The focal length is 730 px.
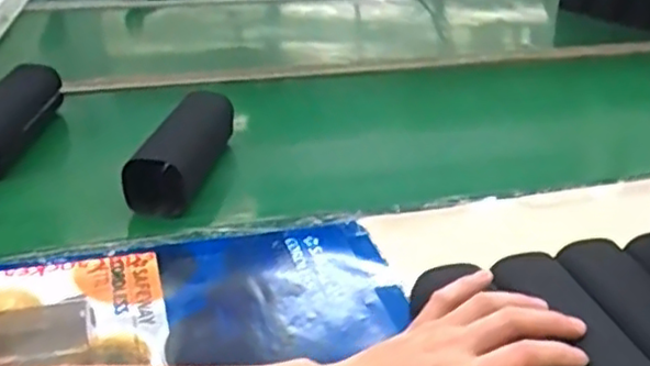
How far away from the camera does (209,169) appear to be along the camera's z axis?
2.893ft

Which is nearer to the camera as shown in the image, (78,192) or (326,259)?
(326,259)

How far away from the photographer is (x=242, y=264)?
0.692m

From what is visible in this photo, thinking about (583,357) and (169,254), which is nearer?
(583,357)

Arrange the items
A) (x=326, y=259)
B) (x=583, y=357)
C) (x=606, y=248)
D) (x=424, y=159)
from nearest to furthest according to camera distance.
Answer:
(x=583, y=357), (x=606, y=248), (x=326, y=259), (x=424, y=159)

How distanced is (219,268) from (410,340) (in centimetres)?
24.8

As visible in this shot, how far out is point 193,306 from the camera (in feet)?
2.165

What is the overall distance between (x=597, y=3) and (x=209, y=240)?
47.44 inches

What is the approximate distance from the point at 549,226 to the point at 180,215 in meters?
0.382

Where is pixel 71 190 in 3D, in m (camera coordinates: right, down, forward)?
(-0.290, 0.009, 0.839)

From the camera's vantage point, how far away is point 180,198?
837mm

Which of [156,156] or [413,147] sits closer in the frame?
[156,156]

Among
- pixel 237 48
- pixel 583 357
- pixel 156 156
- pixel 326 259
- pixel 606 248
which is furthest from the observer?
pixel 237 48

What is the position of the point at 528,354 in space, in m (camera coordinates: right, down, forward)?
(0.127, 0.107, 0.460)

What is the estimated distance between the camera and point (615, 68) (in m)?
1.300

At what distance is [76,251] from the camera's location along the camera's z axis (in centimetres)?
69.7

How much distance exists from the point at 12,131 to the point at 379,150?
0.443 meters

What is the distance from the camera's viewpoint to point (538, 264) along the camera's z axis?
58.0 centimetres

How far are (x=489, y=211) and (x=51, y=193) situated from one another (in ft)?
1.598

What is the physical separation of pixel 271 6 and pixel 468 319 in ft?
5.389

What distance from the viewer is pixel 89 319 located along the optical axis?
602mm

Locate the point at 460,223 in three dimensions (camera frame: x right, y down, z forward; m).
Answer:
(0.139, 0.042, 0.755)

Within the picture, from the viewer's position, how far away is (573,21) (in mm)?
1607
